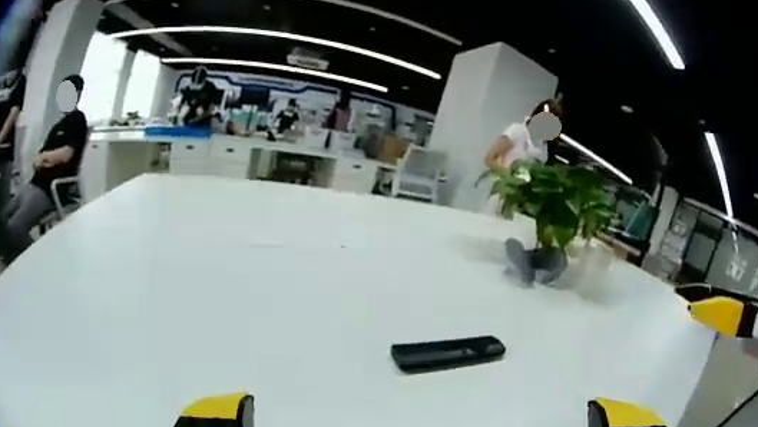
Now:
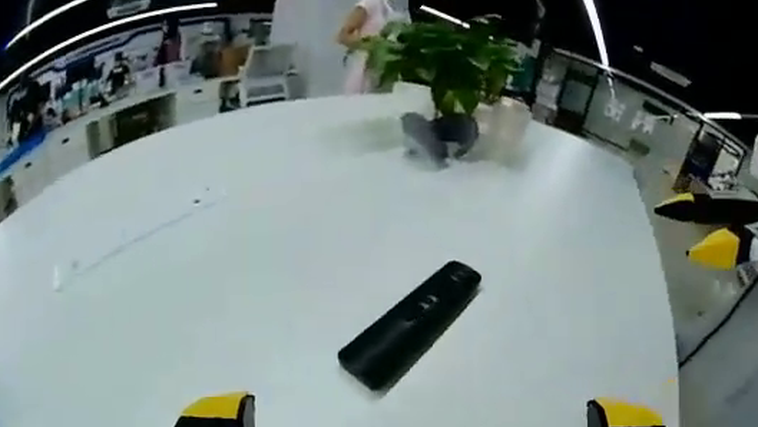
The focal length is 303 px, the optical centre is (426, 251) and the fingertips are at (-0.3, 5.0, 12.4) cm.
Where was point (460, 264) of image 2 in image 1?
[496, 340]
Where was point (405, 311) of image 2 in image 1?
[443, 345]
